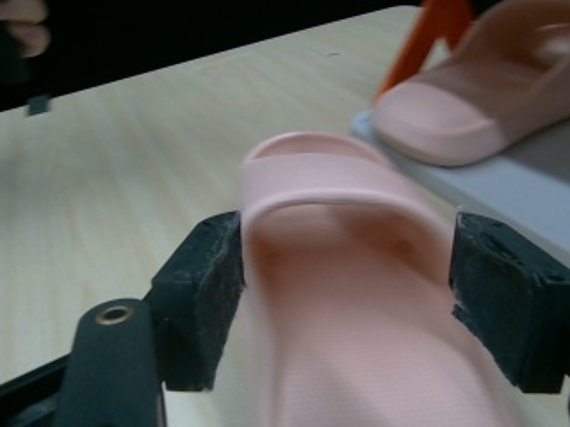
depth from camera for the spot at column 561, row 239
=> about 7.5 inches
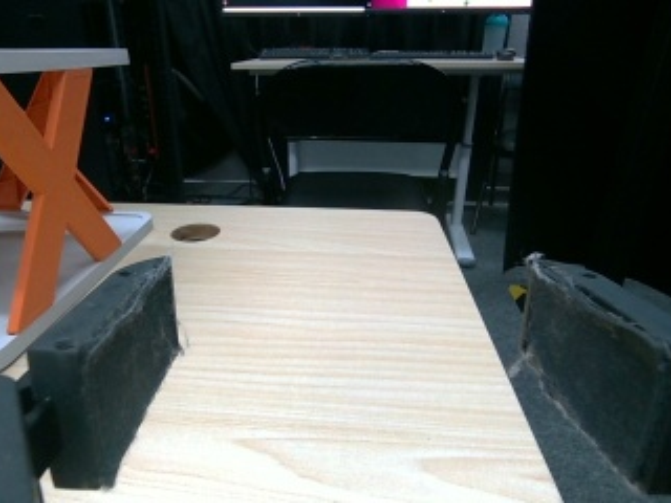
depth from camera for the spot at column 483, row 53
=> about 66.4 inches
